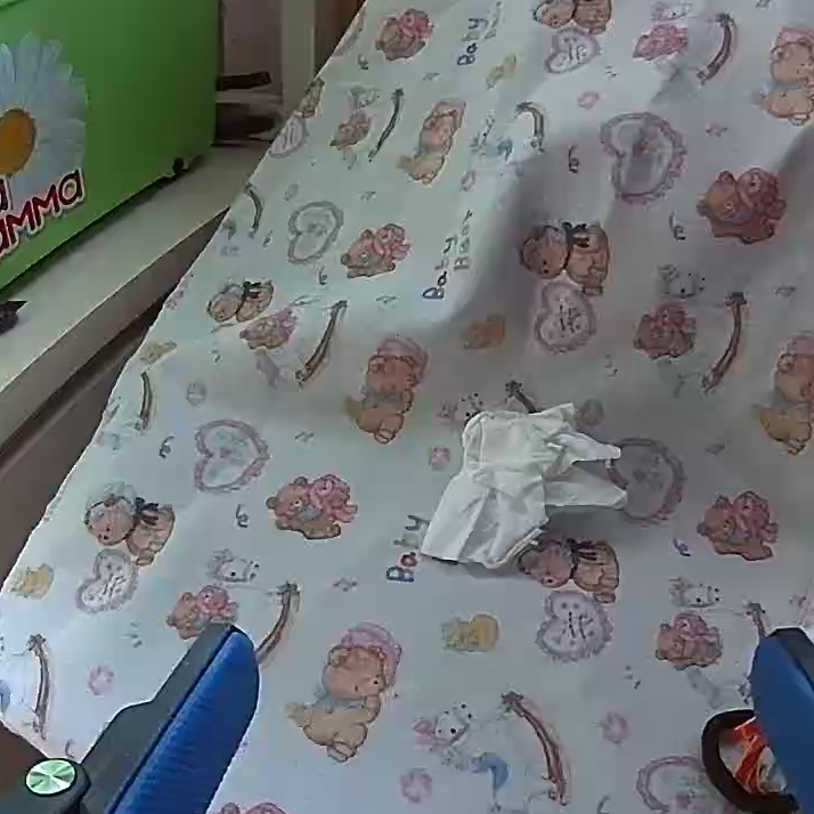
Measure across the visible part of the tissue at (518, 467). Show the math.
Actual size ≈ 5.2 cm
Opposite edges: (513, 411), (525, 546)
Size in the image = √((525 - 513)² + (546 - 411)²) = 136 px
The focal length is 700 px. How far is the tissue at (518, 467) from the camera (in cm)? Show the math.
Distance = focal length · actual size / size in the image = 700 · 5.2 / 136 = 26.8 cm
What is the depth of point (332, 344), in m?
0.28
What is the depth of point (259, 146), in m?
0.48
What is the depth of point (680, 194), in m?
0.25
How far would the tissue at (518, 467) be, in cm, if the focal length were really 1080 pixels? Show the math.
Distance = focal length · actual size / size in the image = 1080 · 5.2 / 136 = 41.3 cm
